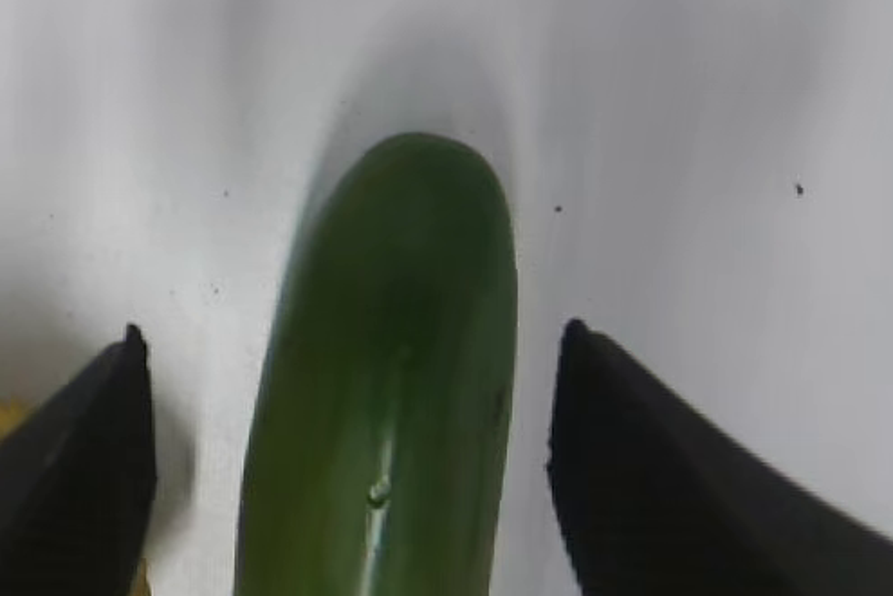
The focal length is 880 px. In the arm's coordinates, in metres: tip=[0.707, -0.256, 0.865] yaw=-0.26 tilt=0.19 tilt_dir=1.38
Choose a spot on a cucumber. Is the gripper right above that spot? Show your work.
Cucumber: pixel (383, 419)
Spot straight below the gripper: (352, 344)
Offset right in the image: about 0.005 m
Offset up in the image: about -0.011 m
Image right, in the arm's axes = (cos(yaw), sin(yaw)) = (cos(-0.26), sin(-0.26)) = (0.966, -0.257)
Image up, in the arm's axes = (-sin(yaw), cos(yaw)) = (0.257, 0.966)
Move = offset right * image right + offset up * image up = 0.005 * (0.966, -0.257) + (-0.011) * (0.257, 0.966) = (0.002, -0.012) m
Target = tip + move = (0.707, -0.256) + (0.002, -0.012) = (0.709, -0.268) m
Distance to move = sqrt(0.002^2 + (-0.012)^2) = 0.012 m
Lined up (within 0.02 m)? 0.012 < 0.02, so yes
